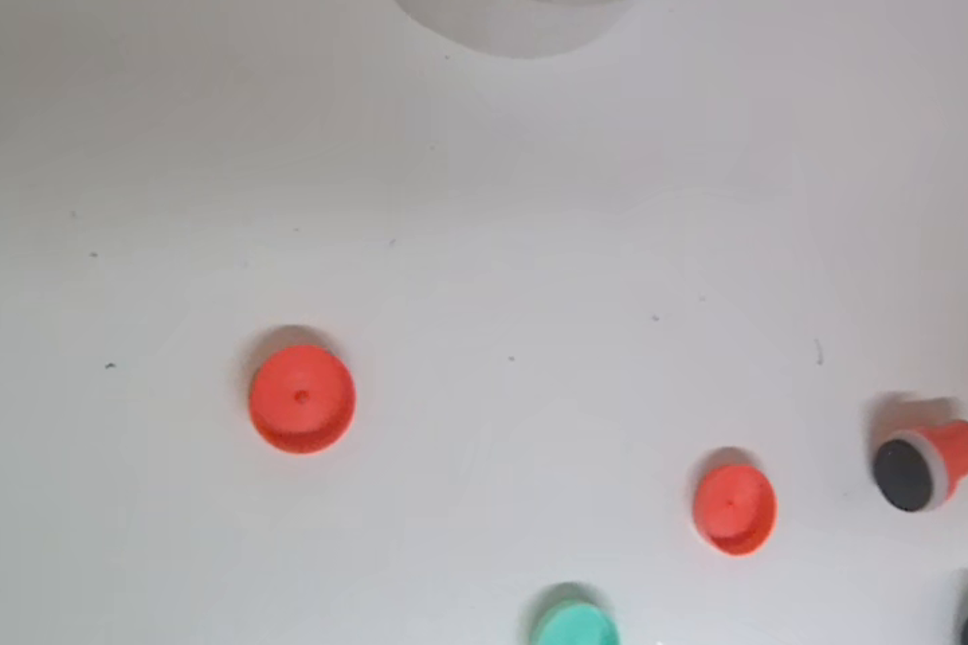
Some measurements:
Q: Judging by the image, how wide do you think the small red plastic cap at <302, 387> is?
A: Around 2.6cm
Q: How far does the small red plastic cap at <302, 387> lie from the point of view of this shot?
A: Around 23.6cm
